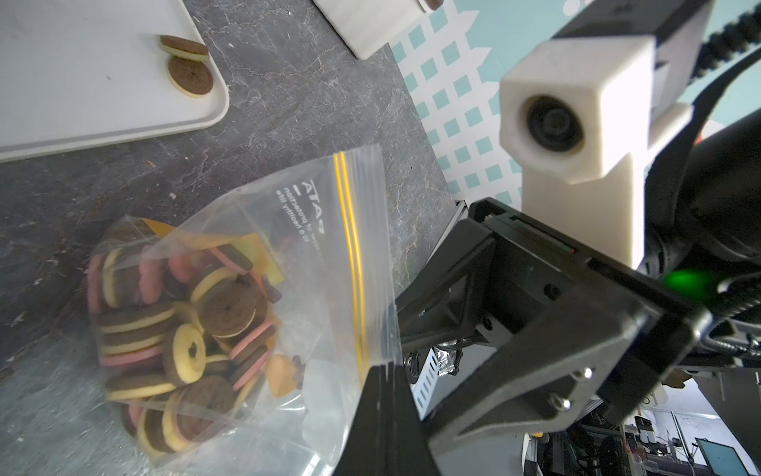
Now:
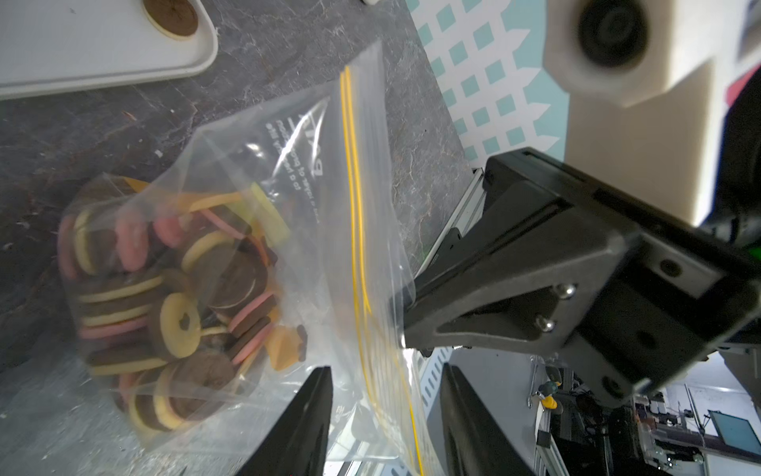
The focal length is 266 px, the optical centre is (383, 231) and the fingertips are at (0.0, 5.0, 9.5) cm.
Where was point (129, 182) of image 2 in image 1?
[147, 223]
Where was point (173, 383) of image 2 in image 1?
[181, 407]
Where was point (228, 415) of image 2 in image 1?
[223, 441]
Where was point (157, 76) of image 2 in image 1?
[176, 130]
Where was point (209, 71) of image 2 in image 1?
[220, 123]
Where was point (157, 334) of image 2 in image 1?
[170, 362]
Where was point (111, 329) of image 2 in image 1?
[129, 356]
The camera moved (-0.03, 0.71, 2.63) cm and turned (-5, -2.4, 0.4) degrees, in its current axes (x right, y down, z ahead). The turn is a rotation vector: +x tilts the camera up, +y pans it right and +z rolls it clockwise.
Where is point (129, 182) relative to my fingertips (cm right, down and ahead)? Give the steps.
In image 1: (147, 223)
Lens distortion: small
With the camera's turn undone = (147, 223) rotated by (5, 2.4, -0.4) degrees = (165, 202)
Disparity in x = 165 - 129 = 36 px
Pixels from centre = 165 - 383 = -218 px
Depth = (focal length × move right - pixels from centre × move ahead) / disparity = (266 × (-0.03) - (-218) × 2.63) / 36 = (-7.98 - (-573.34)) / 36 = 565.36 / 36 = 15.7 cm
Right of the camera ≈ -15.0 cm
Down from the camera ≈ -2.7 cm
Offset = (right, down, depth) - fingertips = (-15.0, -2.7, 15.7) - (0.0, 5.0, 9.5) = (-15.0, -7.7, 6.2) cm
Between the fingers? no
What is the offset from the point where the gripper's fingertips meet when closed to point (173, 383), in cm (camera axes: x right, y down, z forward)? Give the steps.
In image 1: (181, 407)
Lens distortion: small
With the camera's turn undone = (181, 407) rotated by (5, 2.4, -0.4) degrees = (209, 372)
Disparity in x = 209 - 173 = 36 px
Pixels from centre = 209 - 383 = -174 px
Depth = (focal length × move right - pixels from centre × move ahead) / disparity = (266 × (-0.03) - (-174) × 2.63) / 36 = (-7.98 - (-457.62)) / 36 = 449.64 / 36 = 12.5 cm
Right of the camera ≈ -9.9 cm
Down from the camera ≈ 6.7 cm
Offset = (right, down, depth) - fingertips = (-9.9, 6.7, 12.5) - (0.0, 5.0, 9.5) = (-9.9, 1.7, 3.0) cm
Between the fingers? no
